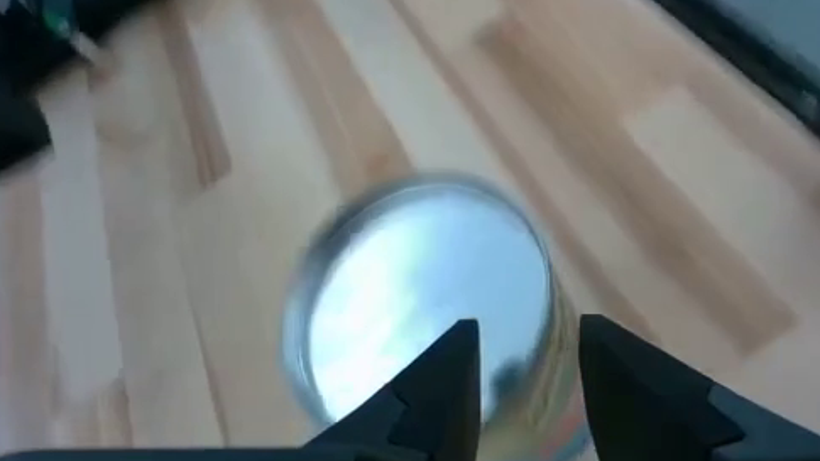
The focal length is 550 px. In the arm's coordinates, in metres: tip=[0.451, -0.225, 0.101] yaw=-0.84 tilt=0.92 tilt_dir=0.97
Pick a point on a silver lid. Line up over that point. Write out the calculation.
Silver lid: at (428, 257)
Spot straight below the gripper: (535, 351)
Offset right in the picture ≈ -0.023 m
Offset up in the picture ≈ 0.024 m
Picture right, in the arm's axes = (cos(yaw), sin(yaw)) = (cos(-0.84), sin(-0.84)) = (0.667, -0.745)
Picture up, in the arm's axes = (-sin(yaw), cos(yaw)) = (0.745, 0.667)
Move = offset right × picture right + offset up × picture up = -0.023 × (0.667, -0.745) + 0.024 × (0.745, 0.667) = (0.003, 0.033) m
New position = tip + move = (0.451, -0.225) + (0.003, 0.033) = (0.454, -0.192) m
Length of the move = √(0.003² + 0.033²) = 0.033 m
Already lined up (within 0.02 m)? 0.033 ≥ 0.02, so no
